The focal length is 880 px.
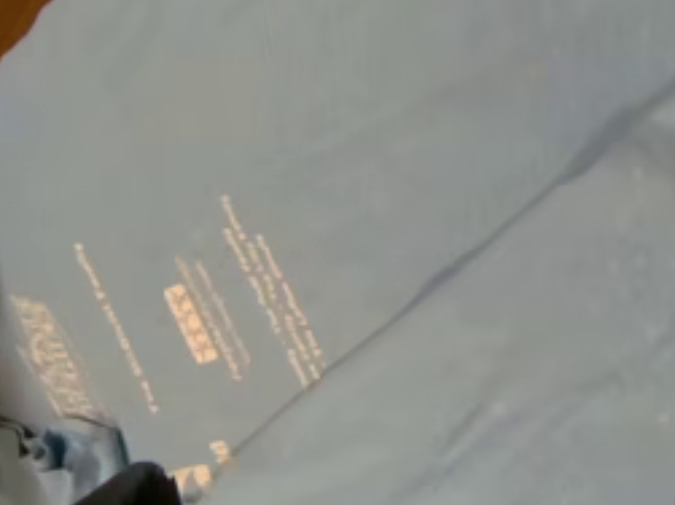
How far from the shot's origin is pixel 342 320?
363 millimetres

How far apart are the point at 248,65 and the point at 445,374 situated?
149mm

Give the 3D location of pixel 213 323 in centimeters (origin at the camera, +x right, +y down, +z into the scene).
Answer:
(-5.6, 3.3, 42.0)

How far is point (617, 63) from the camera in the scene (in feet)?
0.85

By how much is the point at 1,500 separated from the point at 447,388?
0.38 m

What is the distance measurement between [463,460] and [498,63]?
0.15 meters

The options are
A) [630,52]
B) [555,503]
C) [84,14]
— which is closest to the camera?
[630,52]

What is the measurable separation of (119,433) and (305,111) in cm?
23.9

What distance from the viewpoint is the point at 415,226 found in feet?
1.07

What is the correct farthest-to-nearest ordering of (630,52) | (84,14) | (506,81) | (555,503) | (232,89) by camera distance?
(84,14) → (232,89) → (555,503) → (506,81) → (630,52)

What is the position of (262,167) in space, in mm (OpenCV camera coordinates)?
(-31, -36, 372)

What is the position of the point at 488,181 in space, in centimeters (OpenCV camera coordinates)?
(5.3, -2.5, 30.0)

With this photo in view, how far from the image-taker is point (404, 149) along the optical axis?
320 millimetres

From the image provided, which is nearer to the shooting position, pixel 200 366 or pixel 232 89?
pixel 232 89

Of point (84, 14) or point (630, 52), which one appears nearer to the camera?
point (630, 52)

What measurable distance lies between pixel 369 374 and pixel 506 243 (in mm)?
92

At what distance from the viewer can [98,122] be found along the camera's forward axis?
1.446ft

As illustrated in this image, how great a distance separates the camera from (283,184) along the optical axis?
14.41 inches

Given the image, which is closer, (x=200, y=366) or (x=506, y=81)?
(x=506, y=81)

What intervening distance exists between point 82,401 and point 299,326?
19.1 centimetres

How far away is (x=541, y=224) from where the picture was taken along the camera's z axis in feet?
0.94

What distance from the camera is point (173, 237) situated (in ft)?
1.39

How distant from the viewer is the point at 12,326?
1.798ft
